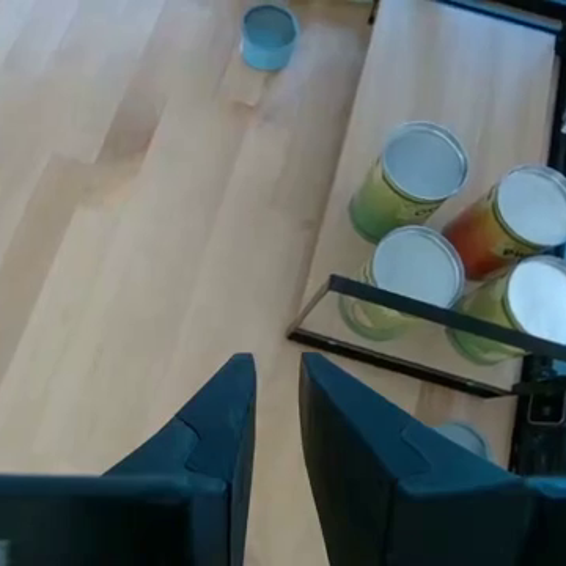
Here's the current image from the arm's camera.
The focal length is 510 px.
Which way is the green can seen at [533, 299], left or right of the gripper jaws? right
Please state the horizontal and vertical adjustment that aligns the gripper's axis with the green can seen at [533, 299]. right: 0.213 m; down: 0.078 m
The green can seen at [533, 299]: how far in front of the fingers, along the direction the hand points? 0.247 m
